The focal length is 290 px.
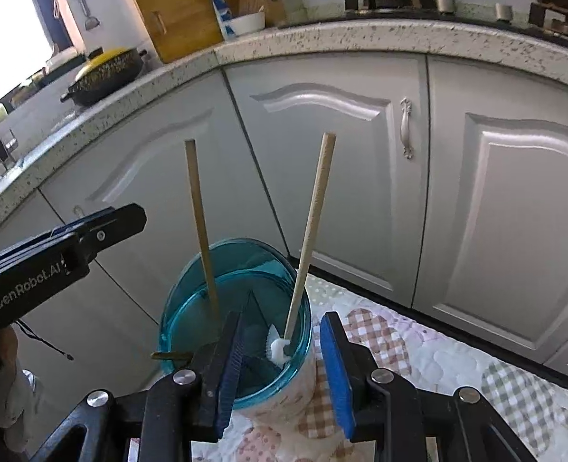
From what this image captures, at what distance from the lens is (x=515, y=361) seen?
53.6 cm

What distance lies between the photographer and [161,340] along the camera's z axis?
202mm

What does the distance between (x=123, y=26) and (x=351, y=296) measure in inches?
44.34

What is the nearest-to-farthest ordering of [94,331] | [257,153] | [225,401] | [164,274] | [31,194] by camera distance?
1. [225,401]
2. [31,194]
3. [94,331]
4. [164,274]
5. [257,153]

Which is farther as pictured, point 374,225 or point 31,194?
point 374,225

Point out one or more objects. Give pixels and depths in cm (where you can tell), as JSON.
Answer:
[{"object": "pale-handled utensil", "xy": [313, 233]}, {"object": "blue glass cup", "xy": [252, 288]}, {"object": "quilted cloth", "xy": [449, 359], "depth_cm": 23.9}]

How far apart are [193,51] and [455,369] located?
0.987 m

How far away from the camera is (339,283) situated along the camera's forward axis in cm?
91.6

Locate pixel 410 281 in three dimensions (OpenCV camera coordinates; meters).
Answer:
(0.322, 0.124, 0.687)

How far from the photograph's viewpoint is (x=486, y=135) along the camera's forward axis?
0.339m

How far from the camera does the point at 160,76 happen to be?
0.470 meters

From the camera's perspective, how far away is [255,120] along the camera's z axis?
65.5 centimetres

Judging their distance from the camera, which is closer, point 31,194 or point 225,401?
point 225,401

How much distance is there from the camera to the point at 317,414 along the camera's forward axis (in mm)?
238

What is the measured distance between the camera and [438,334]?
26.1cm

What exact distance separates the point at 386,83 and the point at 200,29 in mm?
682

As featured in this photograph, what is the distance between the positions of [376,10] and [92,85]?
29.33 inches

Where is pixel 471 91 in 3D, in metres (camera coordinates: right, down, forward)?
(0.259, -0.197, 0.312)
